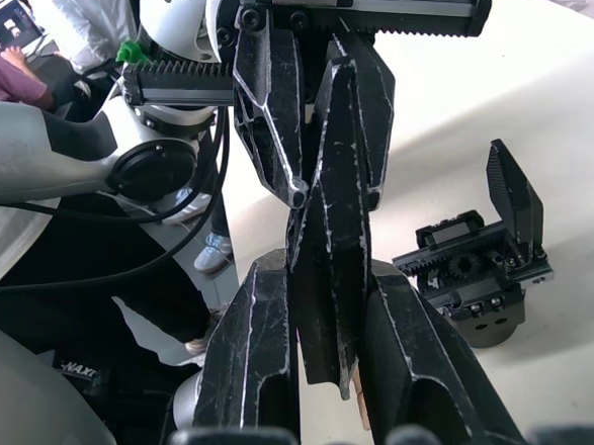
How far is pixel 480,7 from where the picture was taken? The camera is 4.8 inches from pixel 480,7.
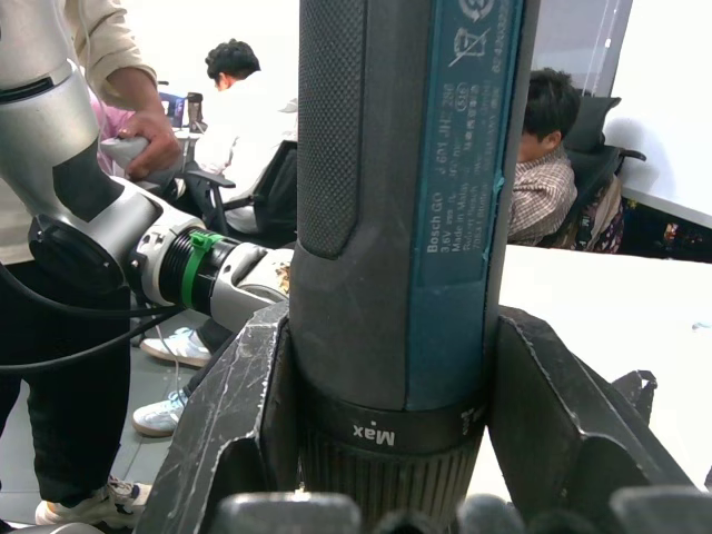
How far is pixel 431,483 from where the picture was taken? The camera is 3.1 inches from pixel 431,483.
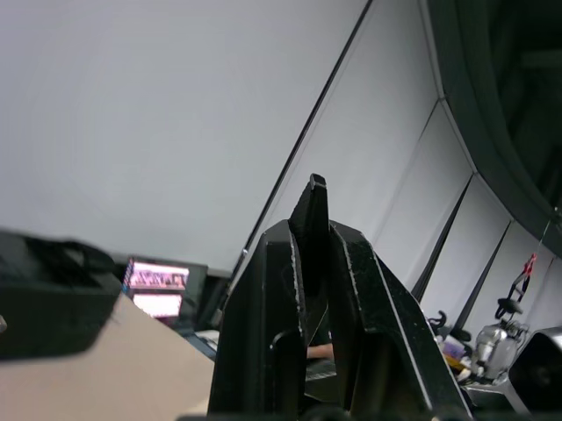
How far is pixel 358,252 from where the picture was taken? The camera is 2.9 inches from pixel 358,252.
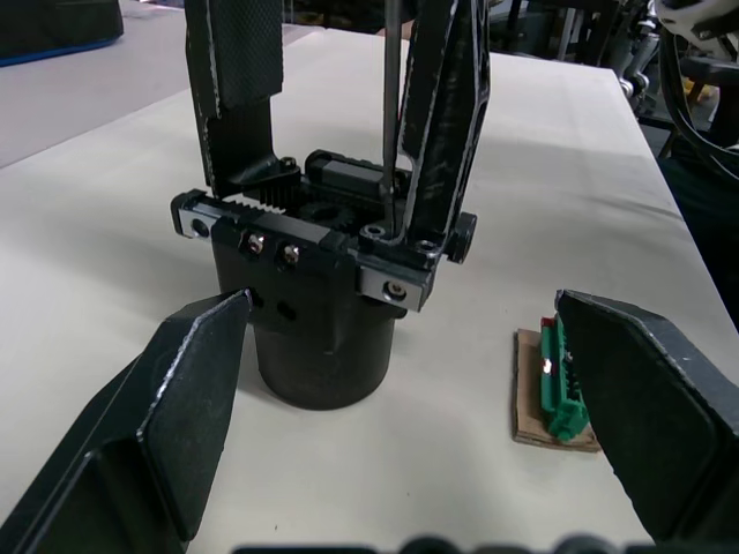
How far is pixel 564,369 from where the picture was taken? The camera is 5.7 inches from pixel 564,369.
